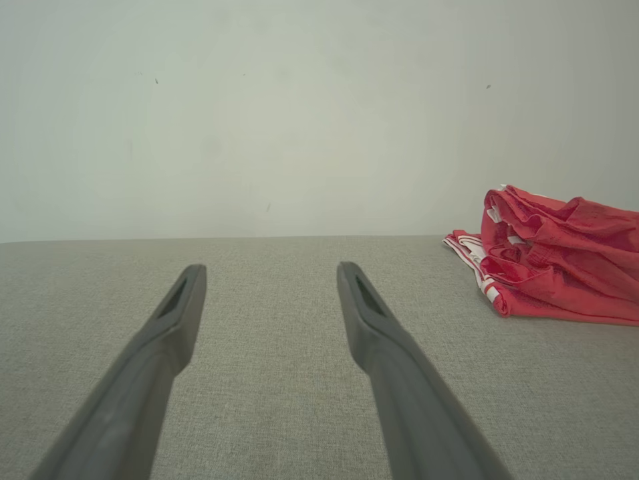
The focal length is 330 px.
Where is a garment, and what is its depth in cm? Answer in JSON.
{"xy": [572, 260], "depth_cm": 29.2}
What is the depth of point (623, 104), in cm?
51.6
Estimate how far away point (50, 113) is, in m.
0.65
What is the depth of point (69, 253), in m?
0.47
